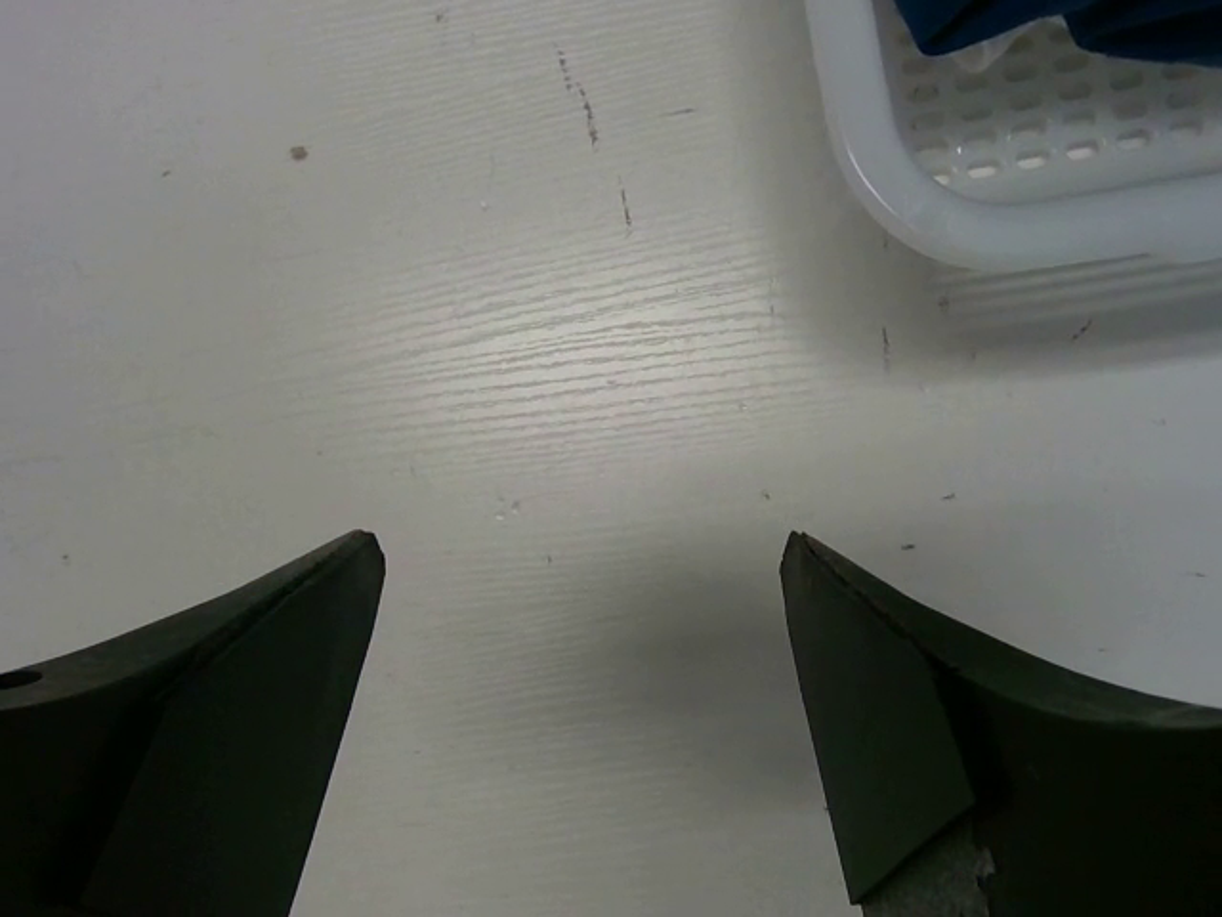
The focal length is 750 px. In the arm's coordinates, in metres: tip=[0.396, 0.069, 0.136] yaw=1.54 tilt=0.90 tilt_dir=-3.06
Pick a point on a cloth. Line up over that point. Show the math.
Cloth: pixel (1114, 33)
Going straight down, the gripper lands at: (640, 516)
Gap right in the image ≈ 0.140 m
Gap up in the image ≈ 0.144 m
Image right, in the arm's axes = (cos(yaw), sin(yaw)) = (cos(1.54), sin(1.54)) = (0.031, 1.000)
Image up, in the arm's axes = (-sin(yaw), cos(yaw)) = (-1.000, 0.031)
Move = gap right × image right + gap up × image up = 0.140 × (0.031, 1.000) + 0.144 × (-1.000, 0.031) = (-0.140, 0.144) m
New position = tip + move = (0.396, 0.069) + (-0.140, 0.144) = (0.256, 0.213) m
Distance to move = √((-0.140)² + 0.144²) = 0.201 m
Lined up before moving (within 0.02 m)? 0.201 ≥ 0.02, so no
